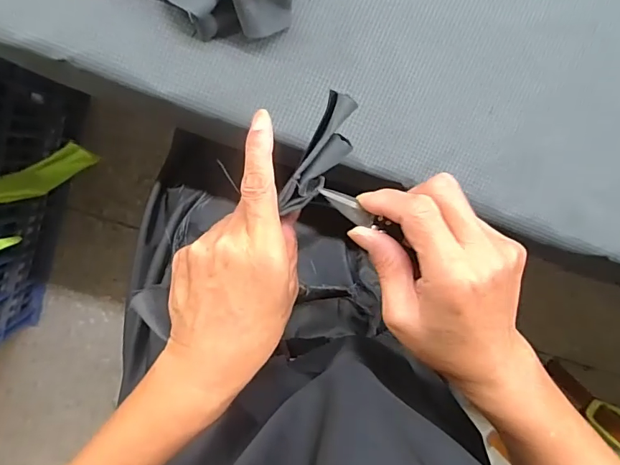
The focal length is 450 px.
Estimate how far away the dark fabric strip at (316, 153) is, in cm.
25.3
